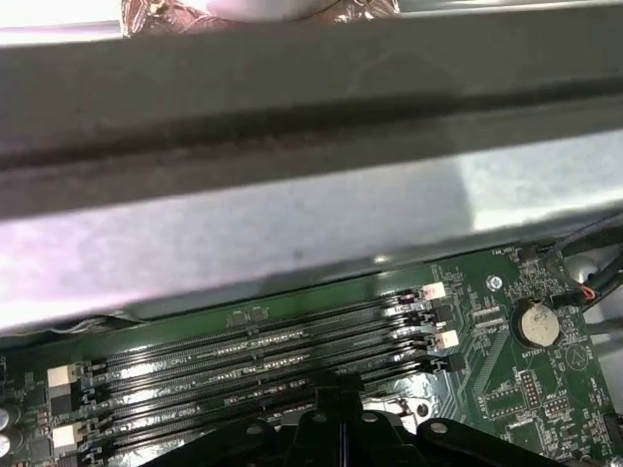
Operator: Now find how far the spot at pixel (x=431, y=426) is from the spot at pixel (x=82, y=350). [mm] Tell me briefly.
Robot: Somewhere around 138 millimeters.
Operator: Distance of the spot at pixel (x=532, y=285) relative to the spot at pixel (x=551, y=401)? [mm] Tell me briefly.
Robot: ~56 millimeters
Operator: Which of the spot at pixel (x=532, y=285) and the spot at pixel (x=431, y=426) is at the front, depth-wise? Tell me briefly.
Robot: Looks like the spot at pixel (x=431, y=426).
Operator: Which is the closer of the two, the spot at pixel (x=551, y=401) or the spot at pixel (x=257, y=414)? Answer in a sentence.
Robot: The spot at pixel (x=257, y=414) is nearer the lens.
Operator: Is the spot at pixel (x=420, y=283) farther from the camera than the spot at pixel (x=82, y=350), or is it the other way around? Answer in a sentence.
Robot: The farther one is the spot at pixel (x=420, y=283).
